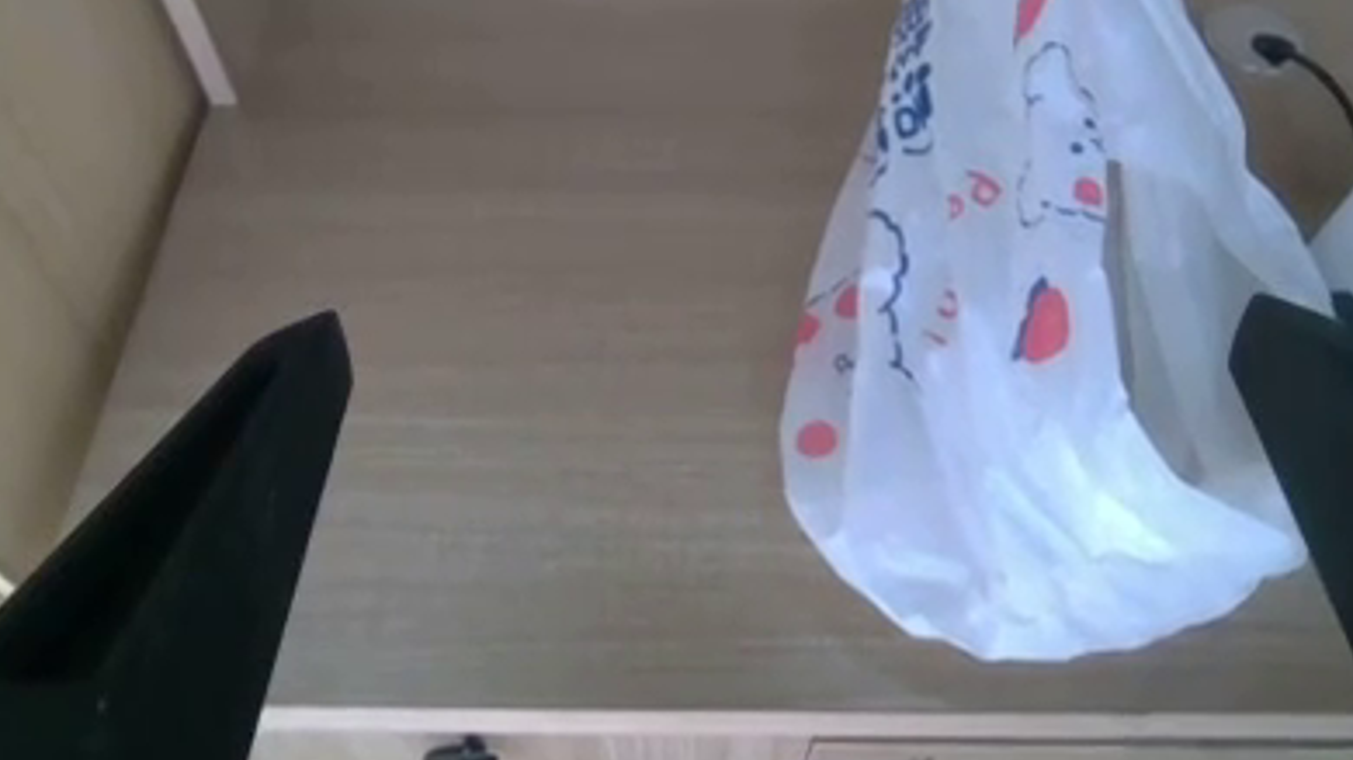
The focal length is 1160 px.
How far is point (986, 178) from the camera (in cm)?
42.4
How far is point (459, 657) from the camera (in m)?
0.45
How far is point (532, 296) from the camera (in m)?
0.55
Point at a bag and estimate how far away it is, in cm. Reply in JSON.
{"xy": [1032, 491], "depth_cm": 38.6}
